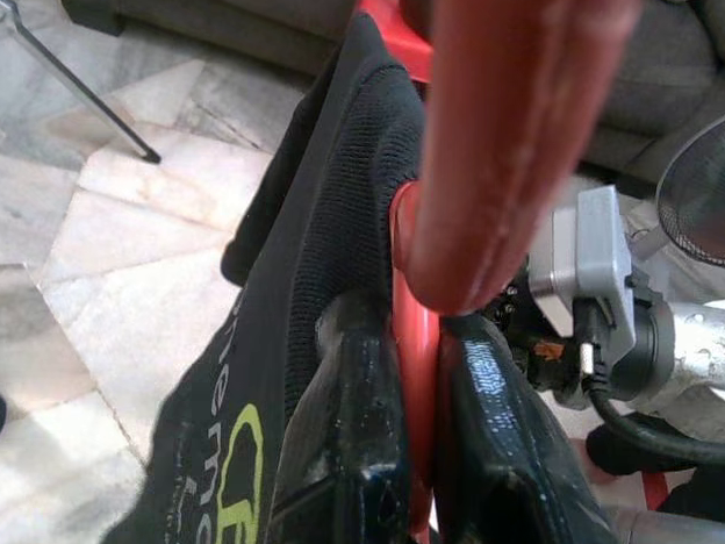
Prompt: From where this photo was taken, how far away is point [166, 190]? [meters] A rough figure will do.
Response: 1.01 m

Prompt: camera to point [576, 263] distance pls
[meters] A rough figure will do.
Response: 0.18 m

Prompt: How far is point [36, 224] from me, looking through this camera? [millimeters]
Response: 909 mm

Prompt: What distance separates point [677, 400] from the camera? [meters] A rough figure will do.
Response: 0.25 m

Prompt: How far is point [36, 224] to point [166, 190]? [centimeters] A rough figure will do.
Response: 25 cm

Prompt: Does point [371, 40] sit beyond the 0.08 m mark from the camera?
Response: Yes

